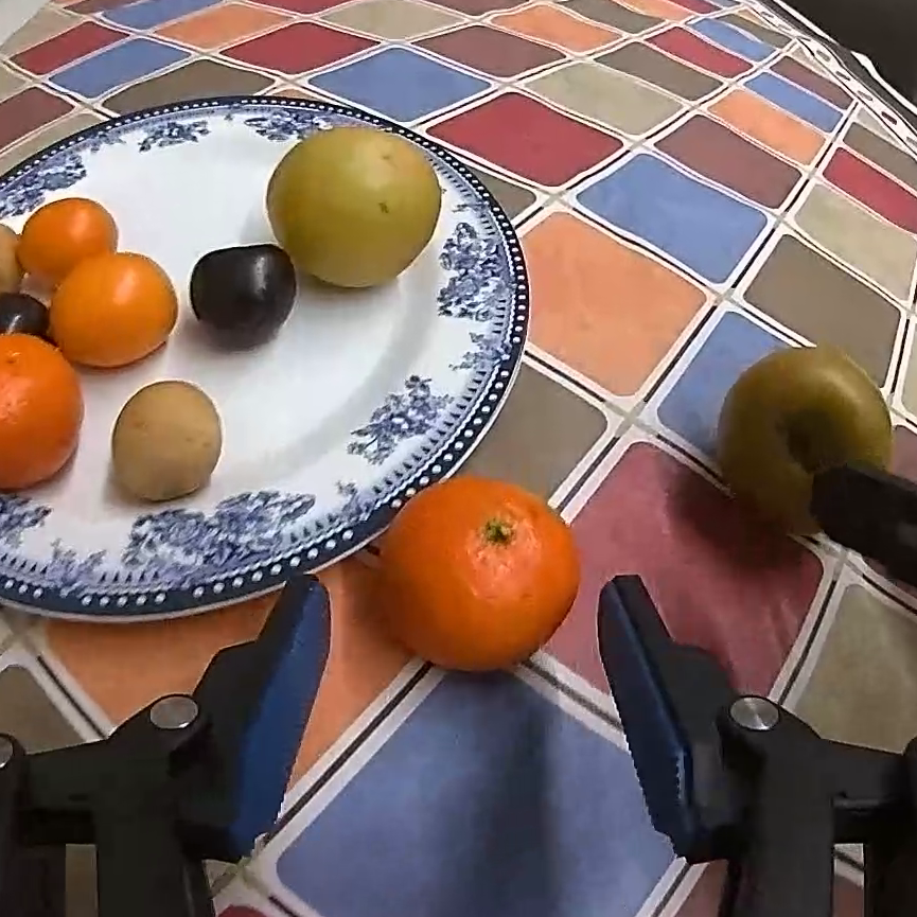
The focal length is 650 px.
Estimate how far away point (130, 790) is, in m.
0.057
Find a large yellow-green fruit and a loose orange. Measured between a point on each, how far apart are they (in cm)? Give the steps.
Large yellow-green fruit: pixel (354, 206), depth: about 16.3 cm
Loose orange: pixel (479, 575), depth: about 11.6 cm
Gap across the image: about 9.1 cm
Depth gap = 16.3 - 11.6 = 4.7 cm
Total distance = sqrt(gap across the image^2 + depth gap^2) = sqrt(9.1^2 + 4.7^2) = 10.2 cm
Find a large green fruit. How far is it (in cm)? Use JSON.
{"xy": [797, 437], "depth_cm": 14.2}
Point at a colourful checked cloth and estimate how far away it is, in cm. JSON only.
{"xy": [644, 214], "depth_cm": 24.2}
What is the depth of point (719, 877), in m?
0.110
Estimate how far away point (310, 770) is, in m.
0.118
